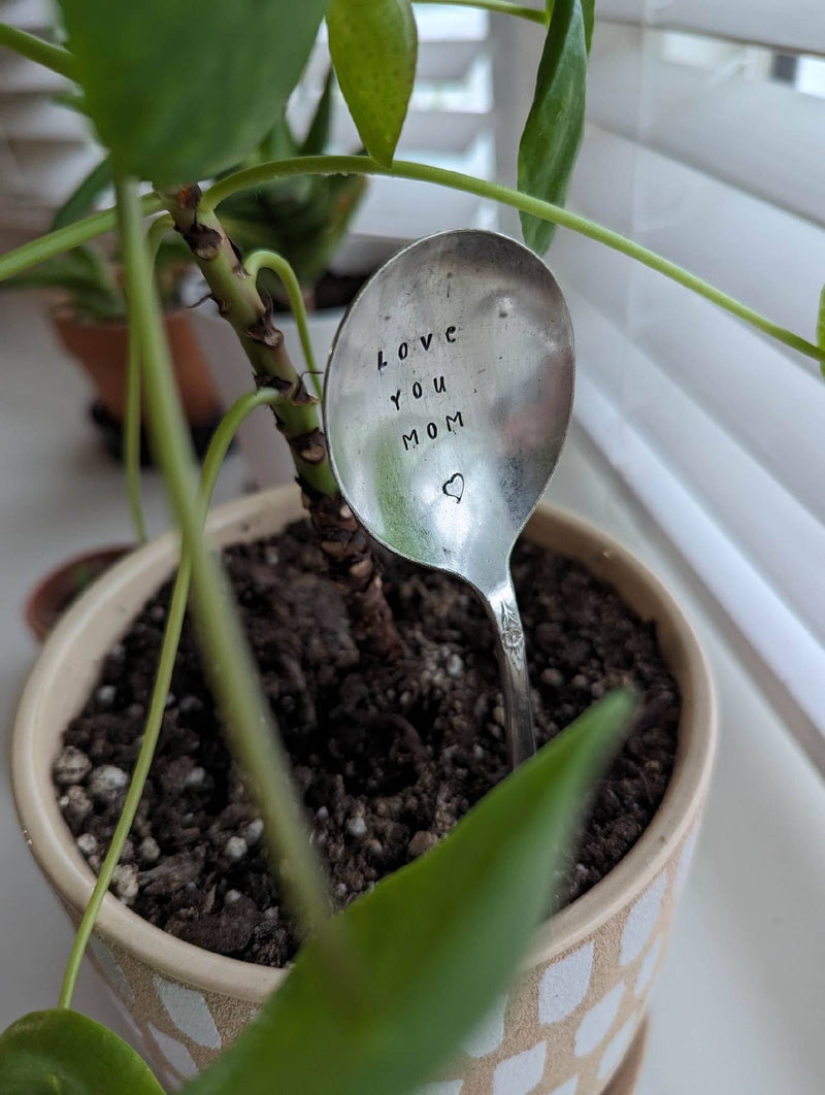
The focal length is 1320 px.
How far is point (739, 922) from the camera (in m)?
0.302
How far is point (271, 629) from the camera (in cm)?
31.2
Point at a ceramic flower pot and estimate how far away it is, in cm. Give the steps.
Position in the image: (67, 587)
Edge pixels: (27, 622), (132, 544)
Span in pixels = √((132 - 27)² + (622 - 544)²) = 131 px
True span ≈ 3.8 cm
Depth = focal length × true span / span in pixels = 1320 × 3.8 / 131 = 38.3 cm
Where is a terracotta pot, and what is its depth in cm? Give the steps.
Position in the image: (114, 359)
Edge pixels: (55, 329), (217, 394)
Span in pixels = √((217 - 55)² + (394 - 329)²) = 175 px
True span ≈ 6.1 cm
Depth = focal length × true span / span in pixels = 1320 × 6.1 / 175 = 46.0 cm
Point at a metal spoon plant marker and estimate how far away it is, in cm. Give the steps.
Position in the image: (456, 419)
Edge pixels: (438, 234), (513, 764)
Span in pixels = √((513 - 438)² + (764 - 234)²) = 535 px
True span ≈ 9.7 cm
Depth = focal length × true span / span in pixels = 1320 × 9.7 / 535 = 23.9 cm
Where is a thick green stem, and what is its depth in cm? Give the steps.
Position in the image: (215, 602)
Edge pixels: (117, 187), (330, 974)
Span in pixels = √((330 - 117)² + (974 - 187)²) = 815 px
True span ≈ 9.8 cm
Depth = focal length × true span / span in pixels = 1320 × 9.8 / 815 = 15.9 cm
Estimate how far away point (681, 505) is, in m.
0.364
